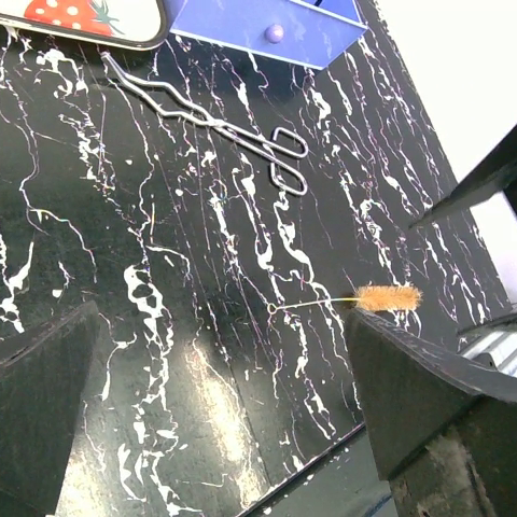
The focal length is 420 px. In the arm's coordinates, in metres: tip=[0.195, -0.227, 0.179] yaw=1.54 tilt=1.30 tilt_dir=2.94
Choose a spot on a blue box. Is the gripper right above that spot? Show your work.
Blue box: at (317, 32)
Where the gripper would land: (90, 368)
Error right in the image ≈ 0.185 m
Error up in the image ≈ 0.380 m
Image right, in the arm's axes = (cos(yaw), sin(yaw)) = (cos(1.54), sin(1.54)) = (0.031, 1.000)
Image up, in the arm's axes = (-sin(yaw), cos(yaw)) = (-1.000, 0.031)
Move = error right × image right + error up × image up = 0.185 × (0.031, 1.000) + 0.380 × (-1.000, 0.031) = (-0.374, 0.197) m
Target = tip + move = (0.195, -0.227) + (-0.374, 0.197) = (-0.179, -0.030) m
Distance to move = √((-0.374)² + 0.197²) = 0.423 m
Lined up (within 0.02 m)? 0.423 ≥ 0.02, so no
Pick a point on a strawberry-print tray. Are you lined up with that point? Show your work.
Strawberry-print tray: at (130, 24)
Where the gripper would land: (90, 368)
Error right in the image ≈ -0.009 m (as if seen from straight overhead; perspective puts the point's pixel right of the landing spot)
Error up in the image ≈ 0.309 m
Image right, in the arm's axes = (cos(yaw), sin(yaw)) = (cos(1.54), sin(1.54)) = (0.031, 1.000)
Image up, in the arm's axes = (-sin(yaw), cos(yaw)) = (-1.000, 0.031)
Move = error right × image right + error up × image up = -0.009 × (0.031, 1.000) + 0.309 × (-1.000, 0.031) = (-0.309, 0.001) m
Target = tip + move = (0.195, -0.227) + (-0.309, 0.001) = (-0.114, -0.226) m
Distance to move = √((-0.309)² + 0.001²) = 0.309 m
Lined up (within 0.02 m)? 0.309 ≥ 0.02, so no
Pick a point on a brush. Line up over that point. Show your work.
Brush: at (374, 298)
Where the gripper would land: (90, 368)
Error right in the image ≈ 0.276 m
Error up in the image ≈ 0.093 m
Image right, in the arm's axes = (cos(yaw), sin(yaw)) = (cos(1.54), sin(1.54)) = (0.031, 1.000)
Image up, in the arm's axes = (-sin(yaw), cos(yaw)) = (-1.000, 0.031)
Move = error right × image right + error up × image up = 0.276 × (0.031, 1.000) + 0.093 × (-1.000, 0.031) = (-0.084, 0.279) m
Target = tip + move = (0.195, -0.227) + (-0.084, 0.279) = (0.111, 0.052) m
Distance to move = √((-0.084)² + 0.279²) = 0.291 m
Already lined up (within 0.02 m)? 0.291 ≥ 0.02, so no
